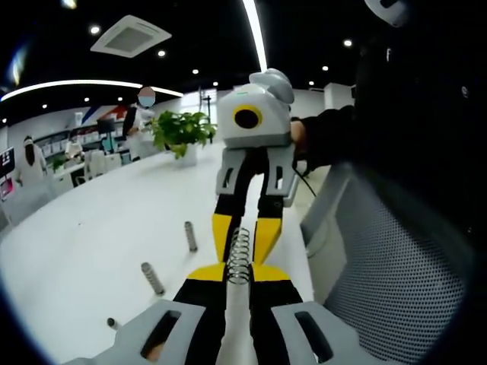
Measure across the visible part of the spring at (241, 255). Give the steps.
Physical span ≈ 1.6 cm
Edges: (229, 255), (249, 256)
Apparent span = √((249 - 229)² + (256 - 255)²) = 20 px
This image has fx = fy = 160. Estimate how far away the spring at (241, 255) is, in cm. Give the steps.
Depth = focal length · physical span / apparent span = 160 · 1.6 / 20 = 12.8 cm
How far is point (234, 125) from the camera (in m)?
0.16
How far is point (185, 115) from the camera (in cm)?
77.0
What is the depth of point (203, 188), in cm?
54.6
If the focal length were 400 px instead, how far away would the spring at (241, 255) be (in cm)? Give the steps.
Depth = focal length · physical span / apparent span = 400 · 1.6 / 20 = 32.0 cm
